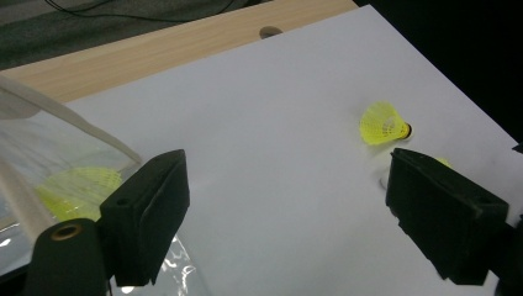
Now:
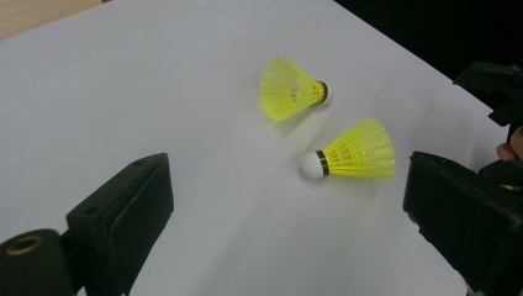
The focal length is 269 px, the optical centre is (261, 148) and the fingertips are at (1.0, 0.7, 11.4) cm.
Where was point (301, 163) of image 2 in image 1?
[382, 176]
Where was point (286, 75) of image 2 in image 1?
[383, 114]
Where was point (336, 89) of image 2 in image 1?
[417, 131]
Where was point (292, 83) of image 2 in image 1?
[386, 120]
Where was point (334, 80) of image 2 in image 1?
[417, 124]
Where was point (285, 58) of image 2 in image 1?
[388, 103]
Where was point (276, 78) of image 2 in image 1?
[375, 114]
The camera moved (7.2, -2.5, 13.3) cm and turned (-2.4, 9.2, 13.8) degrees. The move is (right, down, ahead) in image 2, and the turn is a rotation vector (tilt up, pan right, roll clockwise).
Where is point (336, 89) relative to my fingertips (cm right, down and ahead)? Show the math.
Match in image 1: (417, 131)
Lens distortion: small, but the shift is too small to rely on once the turn is undone
Estimated depth ≈ 33.9 cm
Right of the camera = (x - centre x) · depth / focal length = (336 - 261) · 33.9 / 269 = 9.5 cm
Down from the camera = (y - centre y) · depth / focal length = (89 - 148) · 33.9 / 269 = -7.4 cm
From the fingertips = (right, down, depth) - fingertips = (9.5, -7.4, 33.9) - (1.0, 0.7, 11.4) = (8.5, -8.1, 22.5) cm
Would the fingertips close on that exact spot? no
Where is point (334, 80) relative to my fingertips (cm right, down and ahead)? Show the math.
Match in image 1: (417, 124)
Lens distortion: small
Without the rotation = (417, 124) rotated by (2.4, -9.2, -13.8) degrees = (354, 86)
Shift in x = 354 - 334 = 20 px
Pixels from centre = 354 - 261 = 93 px
Depth = (focal length · move right - pixels from centre · move ahead) / shift = (269 · 7.2 - 93 · 13.3) / 20 = (1936.8 - 1236.9) / 20 = 699.9 / 20 = 35.0 cm
Right of the camera = (x - centre x) · depth / focal length = (334 - 261) · 35.0 / 269 = 9.5 cm
Down from the camera = (y - centre y) · depth / focal length = (80 - 148) · 35.0 / 269 = -8.8 cm
From the fingertips = (right, down, depth) - fingertips = (9.5, -8.8, 35.0) - (1.0, 0.7, 11.4) = (8.5, -9.5, 23.6) cm
Would the fingertips close on that exact spot? no
